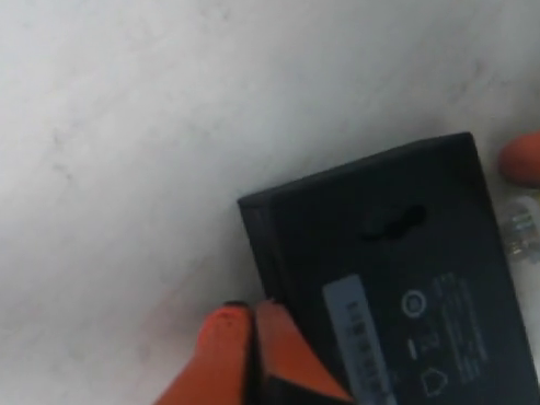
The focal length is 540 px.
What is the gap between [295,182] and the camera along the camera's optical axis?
0.412ft

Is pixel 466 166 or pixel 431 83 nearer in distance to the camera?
pixel 466 166

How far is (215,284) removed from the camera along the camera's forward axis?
0.128 meters

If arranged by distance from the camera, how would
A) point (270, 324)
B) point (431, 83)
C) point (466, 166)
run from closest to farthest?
point (270, 324) < point (466, 166) < point (431, 83)

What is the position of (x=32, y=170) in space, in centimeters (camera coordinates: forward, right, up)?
(11.5, -5.2, 0.7)

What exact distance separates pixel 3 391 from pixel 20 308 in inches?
0.69

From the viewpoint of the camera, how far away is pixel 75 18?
0.118m

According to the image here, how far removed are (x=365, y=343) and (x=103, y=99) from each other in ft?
0.257

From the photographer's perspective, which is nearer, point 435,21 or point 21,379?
point 21,379

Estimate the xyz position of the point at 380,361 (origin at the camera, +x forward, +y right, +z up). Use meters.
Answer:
(0.117, 0.023, -0.034)

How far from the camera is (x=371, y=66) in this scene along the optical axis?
0.464ft

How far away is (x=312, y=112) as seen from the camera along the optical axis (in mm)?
136

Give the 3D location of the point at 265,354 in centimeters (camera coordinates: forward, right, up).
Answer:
(9.2, -0.1, -2.6)

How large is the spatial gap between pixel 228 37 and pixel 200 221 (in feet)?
0.147

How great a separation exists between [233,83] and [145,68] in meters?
0.021

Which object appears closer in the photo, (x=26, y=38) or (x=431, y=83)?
(x=26, y=38)

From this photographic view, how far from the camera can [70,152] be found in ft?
0.387

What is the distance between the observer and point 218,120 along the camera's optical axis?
129 mm

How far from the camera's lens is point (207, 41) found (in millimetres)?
128

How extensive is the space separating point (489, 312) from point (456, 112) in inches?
2.17

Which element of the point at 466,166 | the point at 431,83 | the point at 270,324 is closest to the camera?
the point at 270,324

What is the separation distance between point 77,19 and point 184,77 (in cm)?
2.6

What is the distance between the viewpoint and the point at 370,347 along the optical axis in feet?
0.380
